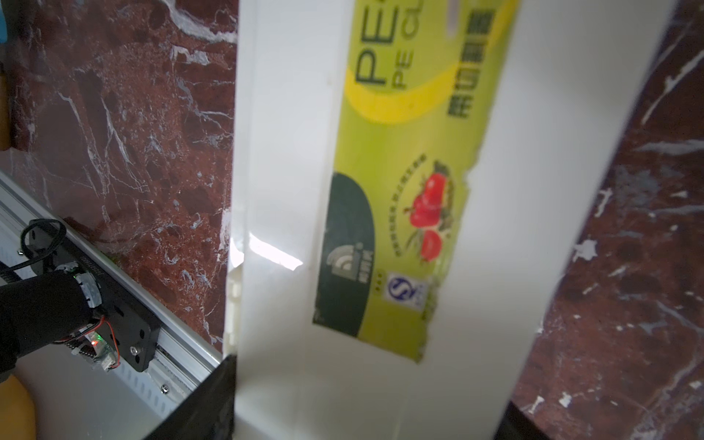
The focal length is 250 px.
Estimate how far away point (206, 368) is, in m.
0.239
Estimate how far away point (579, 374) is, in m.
0.133
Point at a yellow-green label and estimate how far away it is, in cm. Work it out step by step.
Pixel: (426, 49)
Edge pixels: (336, 147), (462, 179)
Size in pixels = √((462 - 336)² + (179 - 147)²) = 130 px
Real size ≈ 2.6 cm
Depth = focal length × real size / size in pixels = 250 × 2.6 / 130 = 5.0 cm
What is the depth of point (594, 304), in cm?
12.5
